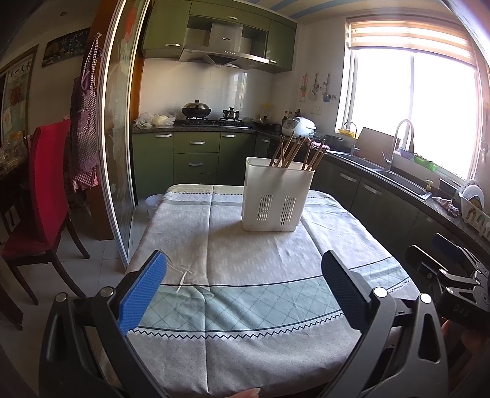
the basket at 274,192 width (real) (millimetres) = 139
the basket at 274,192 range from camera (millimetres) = 388
